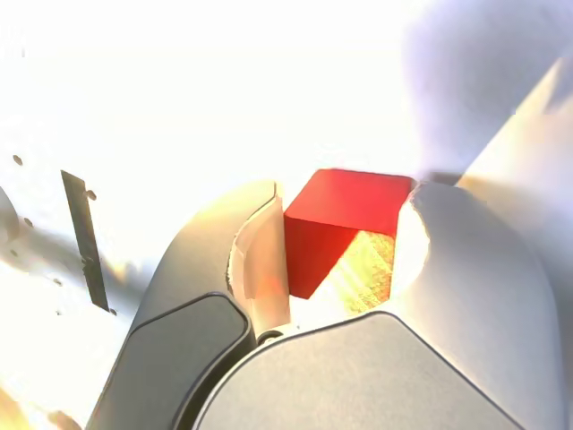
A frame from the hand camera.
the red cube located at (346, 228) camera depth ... 11 centimeters
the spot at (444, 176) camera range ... 14 centimeters
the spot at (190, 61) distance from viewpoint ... 15 centimeters
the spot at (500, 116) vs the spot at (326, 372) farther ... The spot at (500, 116)
